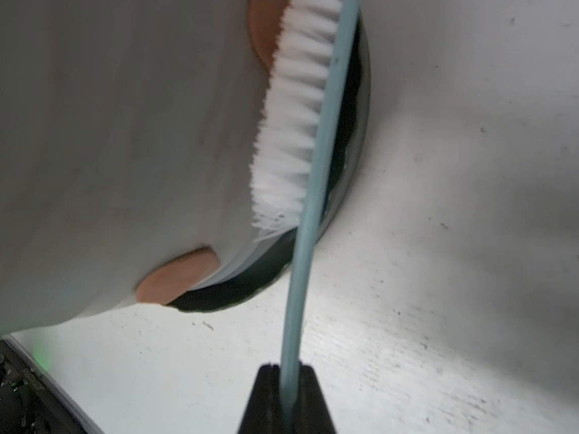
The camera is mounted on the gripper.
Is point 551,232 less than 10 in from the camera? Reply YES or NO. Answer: YES
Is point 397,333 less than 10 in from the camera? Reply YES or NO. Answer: YES
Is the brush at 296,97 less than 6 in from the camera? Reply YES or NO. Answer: YES
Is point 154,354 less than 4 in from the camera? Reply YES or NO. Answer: NO
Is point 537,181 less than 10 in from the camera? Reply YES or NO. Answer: YES
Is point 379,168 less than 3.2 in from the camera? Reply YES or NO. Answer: NO
